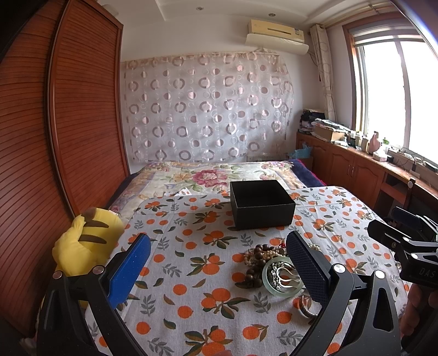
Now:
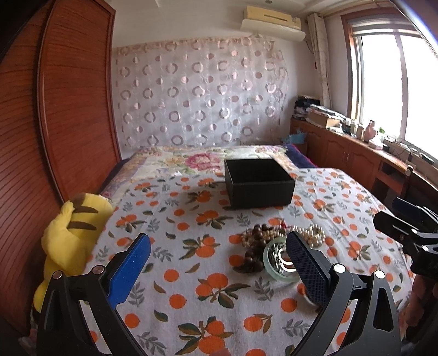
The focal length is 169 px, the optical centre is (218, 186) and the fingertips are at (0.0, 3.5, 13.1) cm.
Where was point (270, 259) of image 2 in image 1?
[269, 276]
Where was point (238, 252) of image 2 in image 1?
[240, 270]
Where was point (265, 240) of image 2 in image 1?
[265, 259]
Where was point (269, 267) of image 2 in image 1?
[267, 284]
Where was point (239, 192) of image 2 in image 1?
[243, 214]
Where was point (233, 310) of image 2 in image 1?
[234, 320]
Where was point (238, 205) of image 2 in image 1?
[241, 226]
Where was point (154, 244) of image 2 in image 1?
[164, 260]
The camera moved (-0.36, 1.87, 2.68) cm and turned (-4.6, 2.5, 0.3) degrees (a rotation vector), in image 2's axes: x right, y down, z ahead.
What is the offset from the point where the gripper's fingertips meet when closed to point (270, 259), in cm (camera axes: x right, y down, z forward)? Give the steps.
Match in image 1: (269, 276)
Lens distortion: too large to triangulate
Depth by eye ≈ 20.4 cm
Right of the camera ≈ 7.0 cm
Down from the camera ≈ 9.8 cm
Offset = (right, down, depth) - fingertips = (7.0, 9.8, 20.4) - (0.0, 3.5, 13.1) = (7.0, 6.3, 7.3) cm
Between the fingers? no
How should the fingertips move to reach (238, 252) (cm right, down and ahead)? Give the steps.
Match in image 1: (240, 270)
Lens distortion: small
With the camera's turn undone = (240, 270) rotated by (4.6, -2.5, -0.3) degrees = (232, 253)
Parallax in x = 232 - 238 = -6 px, too small to triangulate
Depth by eye ≈ 23.8 cm
Right of the camera ≈ 2.9 cm
Down from the camera ≈ 9.9 cm
Offset = (right, down, depth) - fingertips = (2.9, 9.9, 23.8) - (0.0, 3.5, 13.1) = (2.9, 6.4, 10.7) cm
Between the fingers? no
